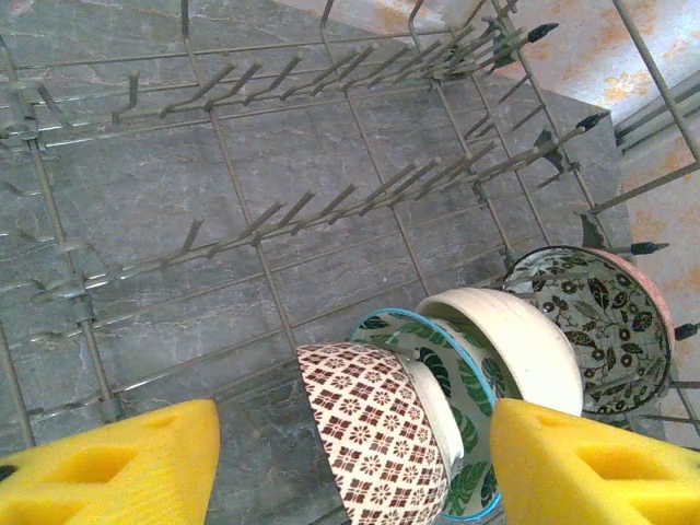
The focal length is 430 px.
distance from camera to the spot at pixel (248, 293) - 0.312 m.
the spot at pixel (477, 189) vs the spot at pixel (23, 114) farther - The spot at pixel (477, 189).
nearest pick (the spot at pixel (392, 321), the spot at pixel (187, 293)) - The spot at pixel (392, 321).
